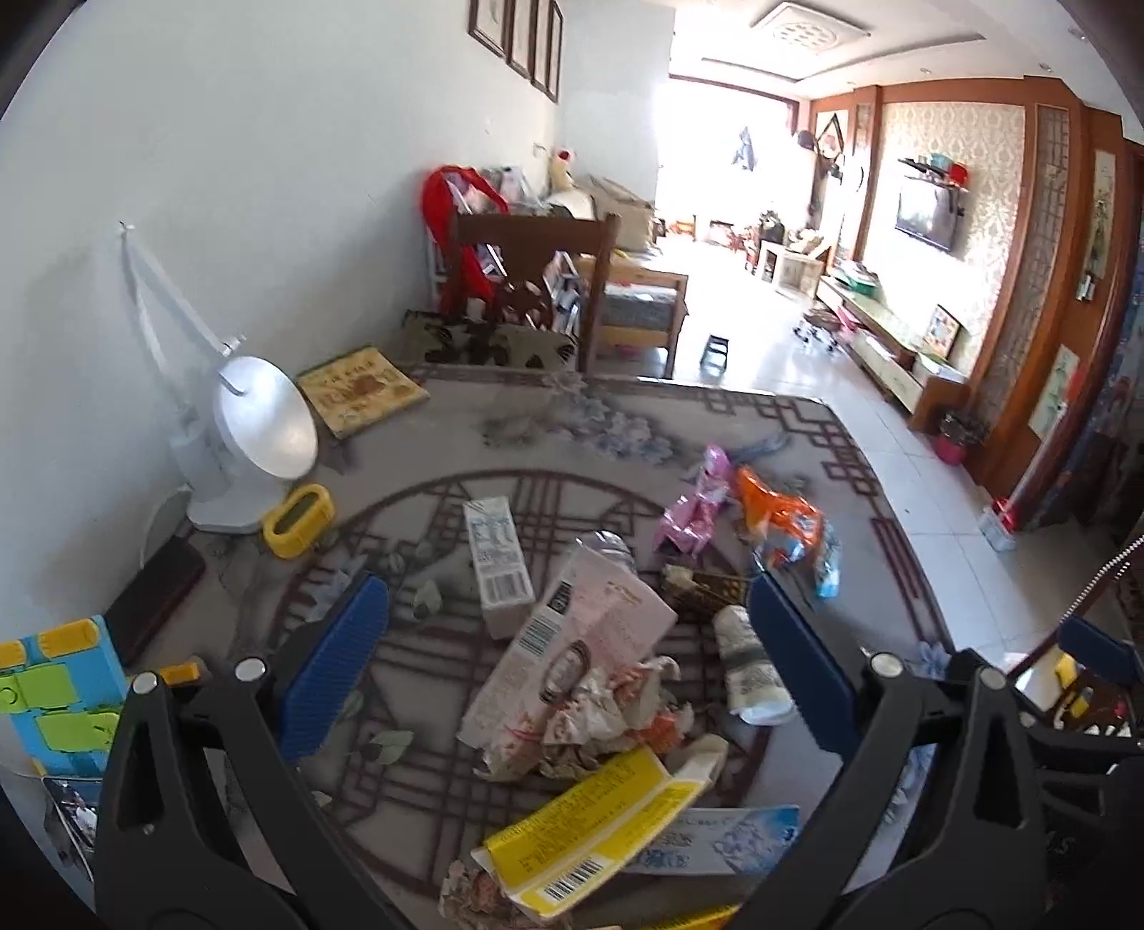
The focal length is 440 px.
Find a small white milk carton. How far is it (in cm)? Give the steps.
Location: (497, 566)
Edge pixels: (473, 572), (525, 563)
Size in the image = sqrt((525 - 473)^2 + (572 - 563)^2) = 53 px
True size: about 4.1 cm
Depth = focal length * true size / size in the image = 440 * 4.1 / 53 = 34.0 cm
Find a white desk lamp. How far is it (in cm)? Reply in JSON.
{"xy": [251, 437], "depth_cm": 37.9}
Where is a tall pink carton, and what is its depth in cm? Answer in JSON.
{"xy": [573, 644], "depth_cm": 24.9}
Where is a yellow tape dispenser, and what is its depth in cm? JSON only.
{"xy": [299, 508], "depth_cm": 38.9}
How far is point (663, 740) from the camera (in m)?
0.206
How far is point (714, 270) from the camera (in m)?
4.273
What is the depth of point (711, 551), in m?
0.413
